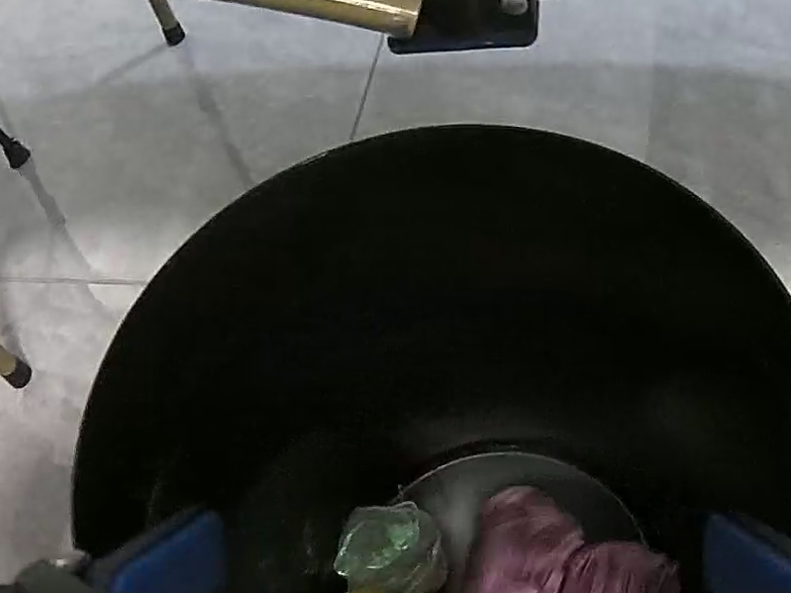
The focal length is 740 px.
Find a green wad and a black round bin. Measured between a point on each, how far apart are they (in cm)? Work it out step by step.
Green wad: pixel (392, 547), depth ≈ 38.6 cm
Black round bin: pixel (456, 310), depth ≈ 30.9 cm
Offset across the image ≈ 13.0 cm
Depth offset = 38.6 − 30.9 = 7.7 cm
Distance = √(offset across the image² + depth offset²) = √(13.0² + 7.7²) = 15.1 cm
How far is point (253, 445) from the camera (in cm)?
29.4
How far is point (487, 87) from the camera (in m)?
0.628
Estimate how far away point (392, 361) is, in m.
0.331
